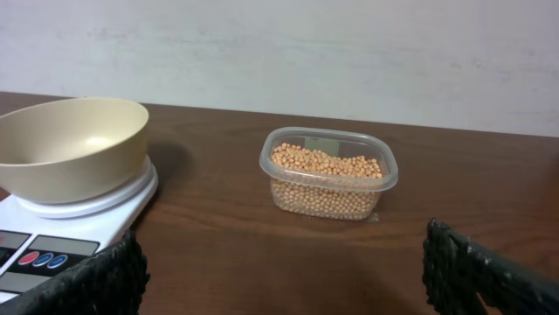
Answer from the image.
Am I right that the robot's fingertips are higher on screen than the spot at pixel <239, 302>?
yes

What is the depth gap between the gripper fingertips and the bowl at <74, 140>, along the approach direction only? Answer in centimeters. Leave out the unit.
27.3

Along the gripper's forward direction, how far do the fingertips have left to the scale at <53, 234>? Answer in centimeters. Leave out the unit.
14.8

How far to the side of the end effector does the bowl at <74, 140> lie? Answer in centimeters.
left: 27.0

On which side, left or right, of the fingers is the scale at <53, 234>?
left

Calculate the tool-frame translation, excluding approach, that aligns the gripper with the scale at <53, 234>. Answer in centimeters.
left: 22.3, then down: 11.6

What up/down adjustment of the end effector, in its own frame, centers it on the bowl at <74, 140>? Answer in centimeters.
down: 6.5

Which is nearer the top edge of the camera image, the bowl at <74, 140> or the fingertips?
the bowl at <74, 140>

